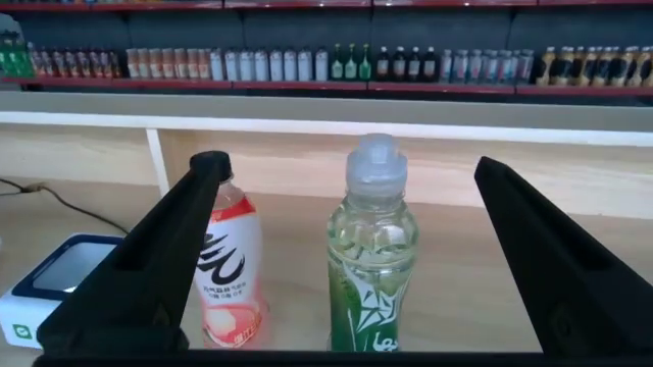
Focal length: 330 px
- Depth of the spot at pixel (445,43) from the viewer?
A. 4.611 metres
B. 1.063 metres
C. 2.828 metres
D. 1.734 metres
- D
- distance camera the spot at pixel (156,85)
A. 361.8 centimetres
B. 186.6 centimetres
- B
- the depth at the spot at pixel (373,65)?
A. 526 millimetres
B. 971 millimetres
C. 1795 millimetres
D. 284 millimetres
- C
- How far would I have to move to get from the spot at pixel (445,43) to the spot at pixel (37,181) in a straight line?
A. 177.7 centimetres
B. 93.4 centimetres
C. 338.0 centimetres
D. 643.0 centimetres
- A
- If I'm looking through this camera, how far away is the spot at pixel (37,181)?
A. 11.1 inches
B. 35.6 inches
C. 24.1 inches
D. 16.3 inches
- C
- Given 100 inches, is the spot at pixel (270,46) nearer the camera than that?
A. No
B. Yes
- B
